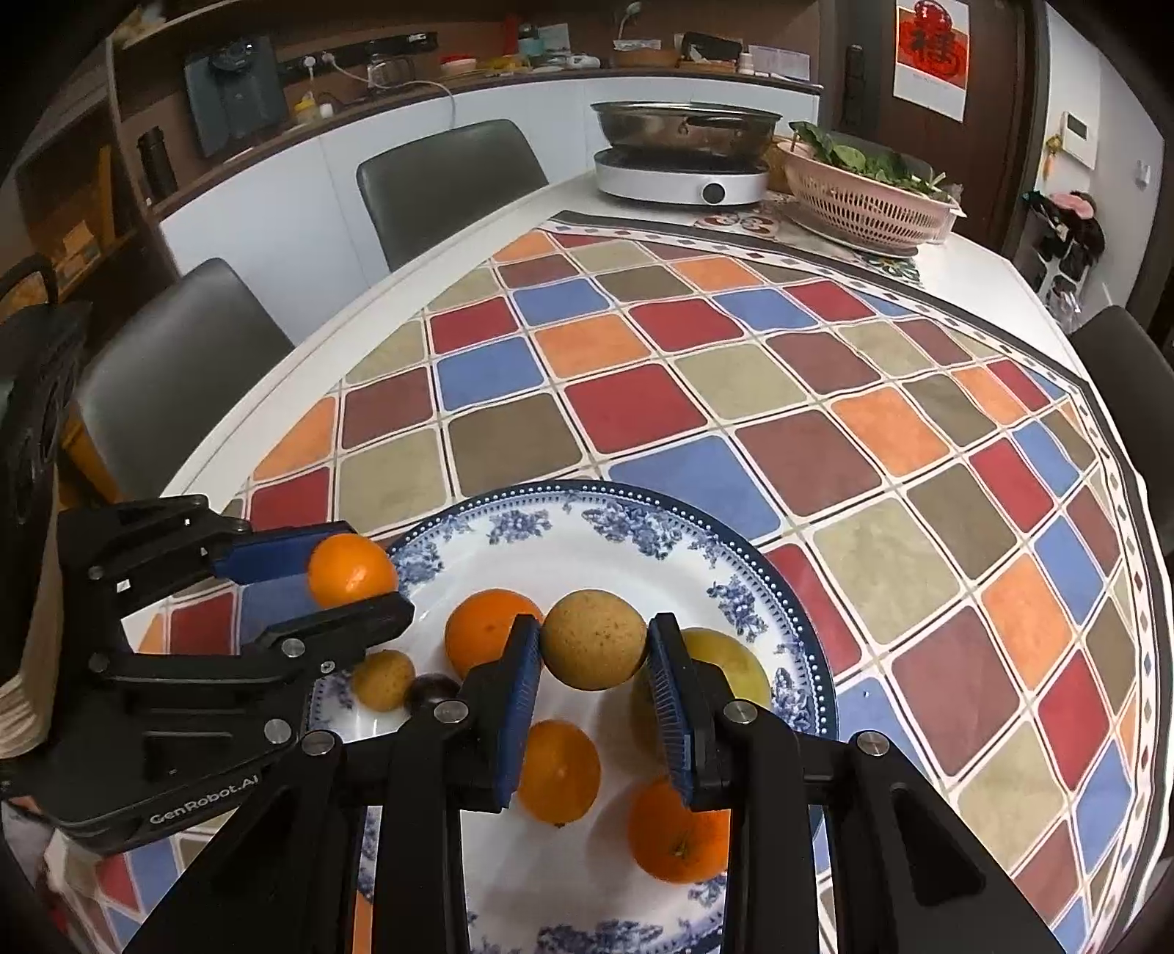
required jaw opening for the brown speckled fruit = 2.6 cm
lens-to-brown speckled fruit distance = 10.3 cm
